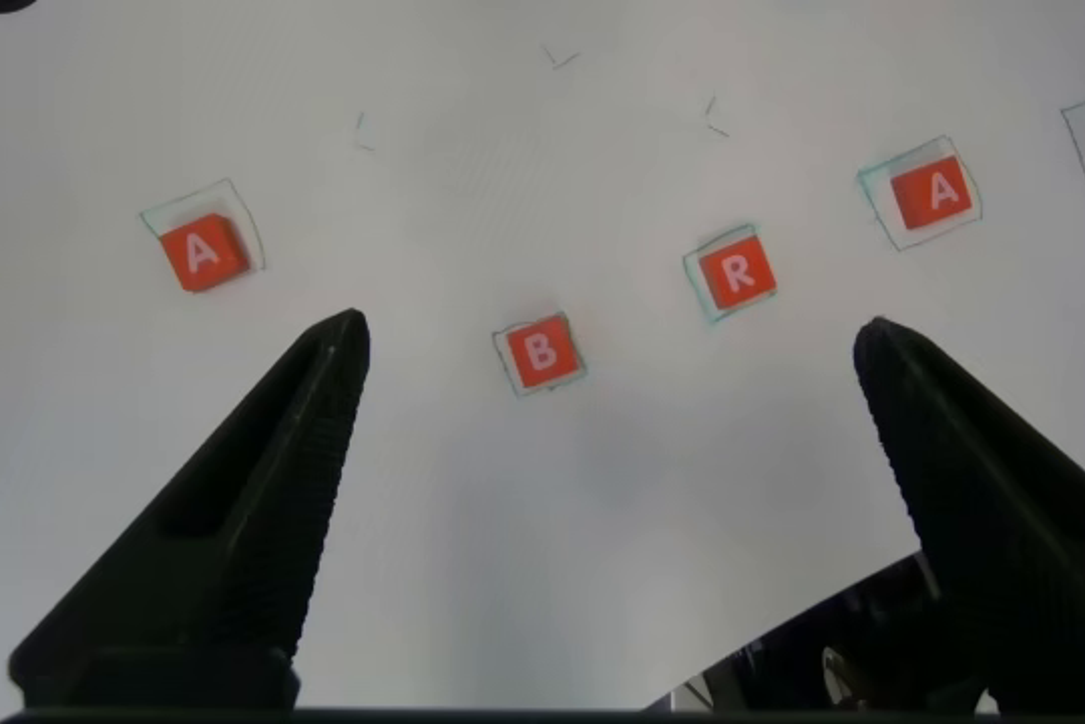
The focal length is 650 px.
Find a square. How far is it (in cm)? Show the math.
Position in the image: (937, 153)
Endpoints: (904, 153), (940, 237)
Span in the image = sqrt((940 - 904)^2 + (237 - 153)^2) = 91 px
Actual span: about 5.0 cm
Depth = focal length * actual span / span in the image = 650 * 5.0 / 91 = 35.7 cm
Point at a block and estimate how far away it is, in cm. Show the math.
Position in the image: (209, 260)
Endpoints: (172, 268), (238, 237)
Span in the image = sqrt((238 - 172)^2 + (268 - 237)^2) = 73 px
Actual span: about 3.4 cm
Depth = focal length * actual span / span in the image = 650 * 3.4 / 73 = 30.3 cm
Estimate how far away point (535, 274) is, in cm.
34.2
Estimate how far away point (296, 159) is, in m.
0.333
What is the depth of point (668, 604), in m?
0.353
